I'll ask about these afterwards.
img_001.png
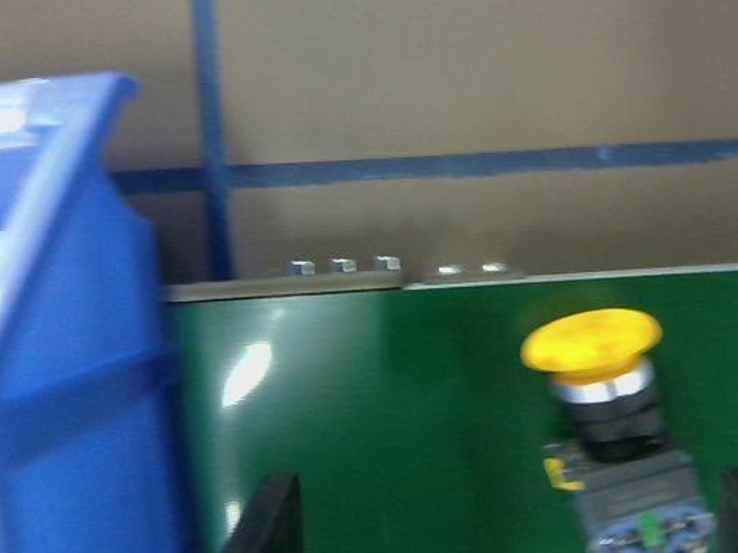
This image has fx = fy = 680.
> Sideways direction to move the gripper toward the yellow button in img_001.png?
right
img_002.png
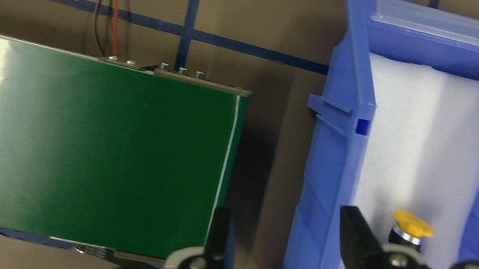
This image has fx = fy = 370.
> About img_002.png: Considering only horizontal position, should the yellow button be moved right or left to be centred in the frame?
left
